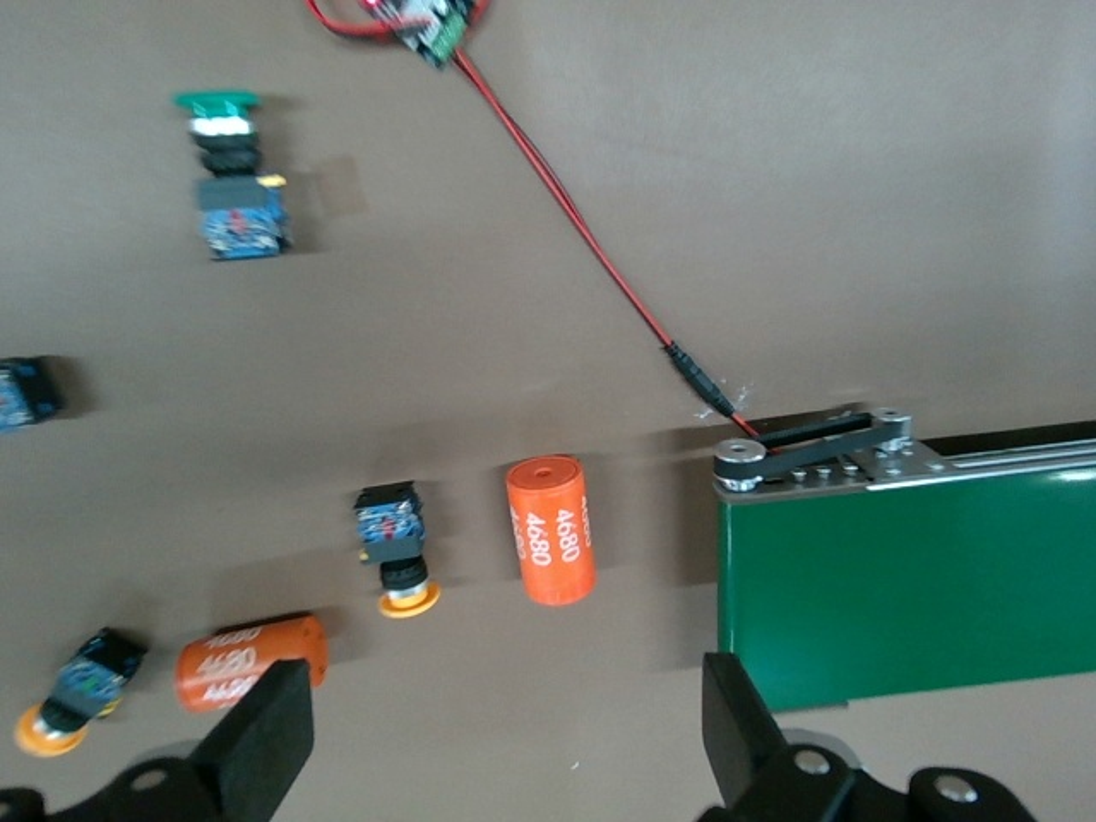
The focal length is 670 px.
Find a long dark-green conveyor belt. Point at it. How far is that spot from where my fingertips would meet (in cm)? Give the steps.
Where the fingertips would meet: pixel (511, 669), depth ≈ 16.4 cm
Long dark-green conveyor belt: pixel (908, 584), depth ≈ 38.3 cm
Ahead = object depth - fingertip depth = 38.3 - 16.4 = 21.9 cm
Right of the fingertips ≈ 21.7 cm
Down from the fingertips ≈ 3.4 cm
Straight-line distance = √(ahead² + right² + down²) = √(21.9² + 21.7² + 3.4²) = 31.0 cm
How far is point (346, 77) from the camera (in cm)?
33.1
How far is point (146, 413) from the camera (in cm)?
38.6
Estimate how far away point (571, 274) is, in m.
0.374
